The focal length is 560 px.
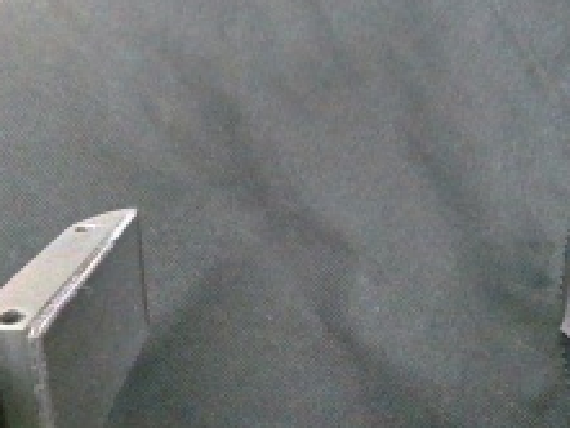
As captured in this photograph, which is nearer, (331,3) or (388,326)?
(388,326)

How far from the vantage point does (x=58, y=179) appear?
0.142m

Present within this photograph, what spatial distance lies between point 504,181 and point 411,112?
0.030 m

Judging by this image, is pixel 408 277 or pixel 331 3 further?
pixel 331 3

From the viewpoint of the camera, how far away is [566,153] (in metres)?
0.134

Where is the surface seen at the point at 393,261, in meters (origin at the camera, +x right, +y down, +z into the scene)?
(0.024, 0.011, 0.124)

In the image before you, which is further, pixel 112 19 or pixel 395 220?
pixel 112 19

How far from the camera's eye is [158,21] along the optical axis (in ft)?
0.555

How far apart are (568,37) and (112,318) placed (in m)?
0.140

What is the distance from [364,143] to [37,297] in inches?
3.60

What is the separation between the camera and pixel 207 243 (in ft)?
0.425

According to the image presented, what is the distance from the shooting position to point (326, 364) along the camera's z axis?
114 millimetres

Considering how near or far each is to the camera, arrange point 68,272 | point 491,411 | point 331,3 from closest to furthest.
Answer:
point 68,272, point 491,411, point 331,3

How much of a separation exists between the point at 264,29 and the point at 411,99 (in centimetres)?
4.9

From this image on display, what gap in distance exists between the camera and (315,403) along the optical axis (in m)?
0.110

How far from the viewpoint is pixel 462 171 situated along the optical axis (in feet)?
0.440

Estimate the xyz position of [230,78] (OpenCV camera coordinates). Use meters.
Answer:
(-0.015, -0.038, 0.155)

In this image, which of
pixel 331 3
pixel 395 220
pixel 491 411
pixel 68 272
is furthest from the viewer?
pixel 331 3

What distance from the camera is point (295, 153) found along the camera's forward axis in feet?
0.463

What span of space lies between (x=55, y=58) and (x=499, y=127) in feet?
0.413

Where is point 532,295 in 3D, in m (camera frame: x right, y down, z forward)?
(0.053, 0.017, 0.118)

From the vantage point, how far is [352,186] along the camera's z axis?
135 mm

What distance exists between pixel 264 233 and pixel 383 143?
0.038 m
